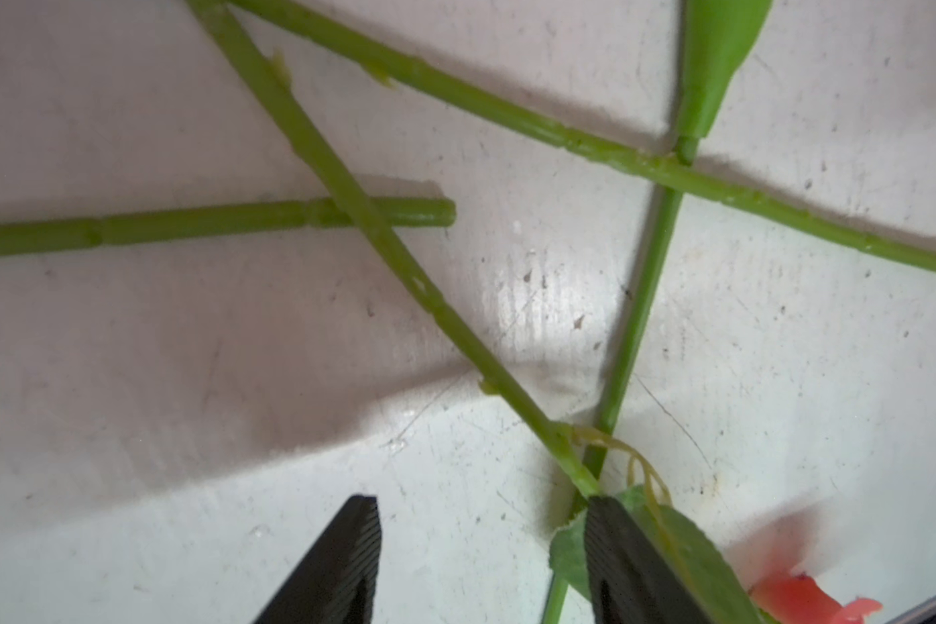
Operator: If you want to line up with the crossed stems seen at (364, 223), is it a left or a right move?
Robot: Left.
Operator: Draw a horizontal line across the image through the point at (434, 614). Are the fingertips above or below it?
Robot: Above.
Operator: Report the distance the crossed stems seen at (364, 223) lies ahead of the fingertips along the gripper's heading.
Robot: Around 2.0 cm.
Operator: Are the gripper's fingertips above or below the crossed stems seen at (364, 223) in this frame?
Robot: Below.
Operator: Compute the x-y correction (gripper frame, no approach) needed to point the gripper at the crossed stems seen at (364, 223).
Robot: 2.3 cm to the left and 5.6 cm up.
